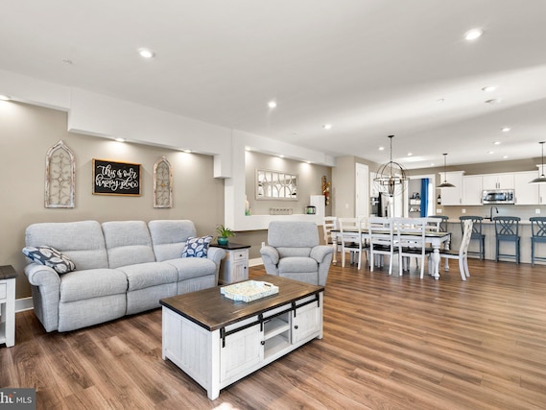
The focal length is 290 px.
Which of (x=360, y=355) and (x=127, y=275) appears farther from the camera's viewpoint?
(x=127, y=275)

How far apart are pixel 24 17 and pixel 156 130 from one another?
2.14 metres

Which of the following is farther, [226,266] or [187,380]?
[226,266]

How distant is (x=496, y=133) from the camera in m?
5.59

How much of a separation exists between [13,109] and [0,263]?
70.2 inches

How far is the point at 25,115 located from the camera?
351cm

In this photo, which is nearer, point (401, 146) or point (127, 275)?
point (127, 275)

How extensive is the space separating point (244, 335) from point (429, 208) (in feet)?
32.3

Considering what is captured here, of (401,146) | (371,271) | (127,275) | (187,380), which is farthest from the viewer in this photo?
(401,146)

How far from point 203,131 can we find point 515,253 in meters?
7.04

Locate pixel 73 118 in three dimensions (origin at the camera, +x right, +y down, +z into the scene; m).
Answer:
(-2.48, -1.07, 3.64)

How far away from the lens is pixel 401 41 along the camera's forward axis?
2.57 metres

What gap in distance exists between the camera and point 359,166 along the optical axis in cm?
834

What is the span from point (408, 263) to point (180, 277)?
4.61 m

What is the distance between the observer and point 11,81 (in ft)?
10.6

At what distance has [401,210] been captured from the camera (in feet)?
35.0

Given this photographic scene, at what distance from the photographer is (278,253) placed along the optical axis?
4405 millimetres

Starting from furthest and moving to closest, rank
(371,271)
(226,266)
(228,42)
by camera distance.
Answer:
(371,271), (226,266), (228,42)

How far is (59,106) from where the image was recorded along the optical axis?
3.56 metres

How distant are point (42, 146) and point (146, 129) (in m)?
1.25

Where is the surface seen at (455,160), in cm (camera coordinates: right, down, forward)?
(543, -131, 857)

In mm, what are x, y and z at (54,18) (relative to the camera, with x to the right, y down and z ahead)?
(-1726, -1469, 2312)

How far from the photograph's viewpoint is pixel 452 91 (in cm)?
365
